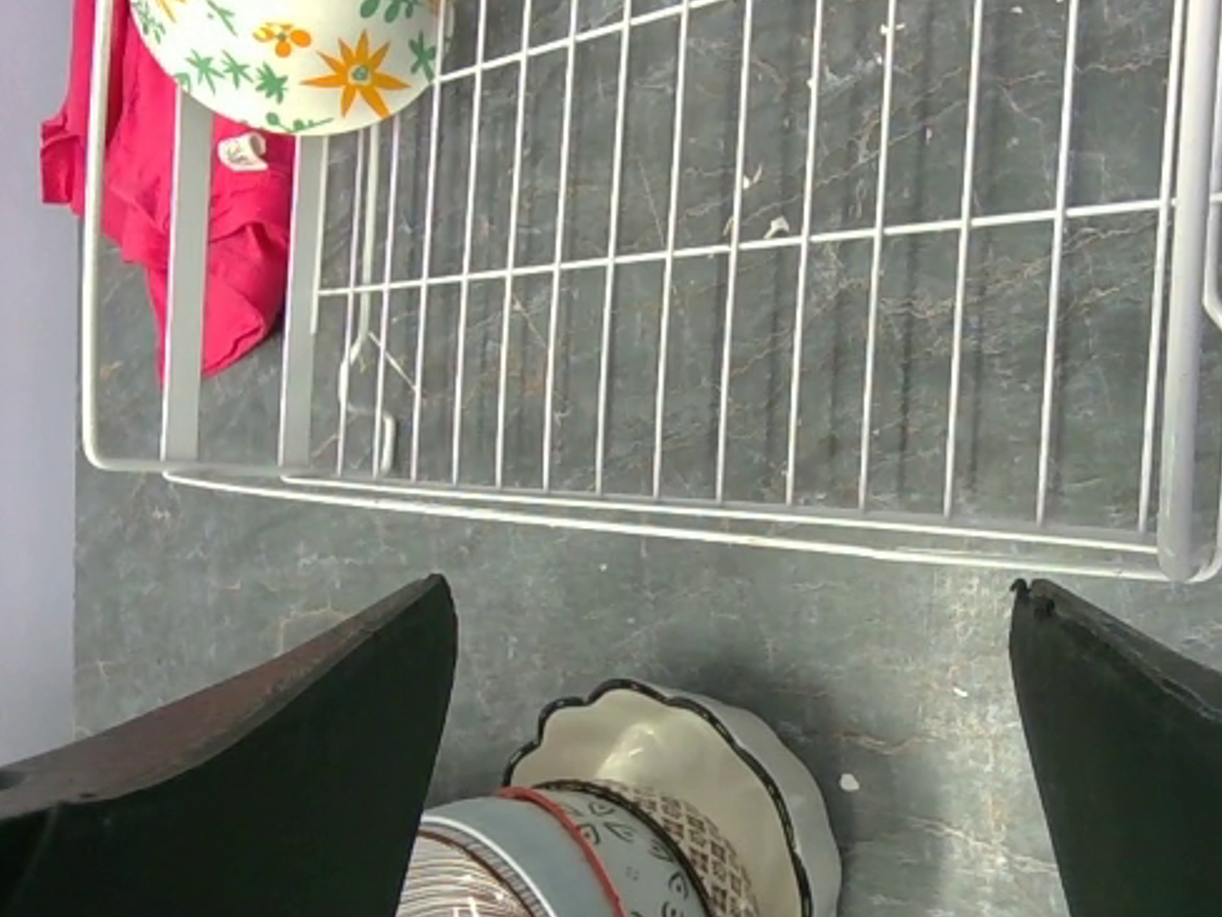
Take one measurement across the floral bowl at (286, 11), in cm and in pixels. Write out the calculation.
Real size ≈ 11.3 cm
Edges: (133, 16), (439, 16)
Apparent size = 439 − 133 = 306 px
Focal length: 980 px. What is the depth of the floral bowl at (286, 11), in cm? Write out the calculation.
Distance from the camera = focal length × real size ÷ apparent size = 980 × 11.3 ÷ 306 = 36.2 cm
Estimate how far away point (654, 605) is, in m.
0.395
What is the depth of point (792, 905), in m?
0.307
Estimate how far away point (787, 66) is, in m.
0.359
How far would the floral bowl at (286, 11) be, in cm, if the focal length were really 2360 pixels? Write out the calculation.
Distance from the camera = focal length × real size ÷ apparent size = 2360 × 11.3 ÷ 306 = 87.2 cm
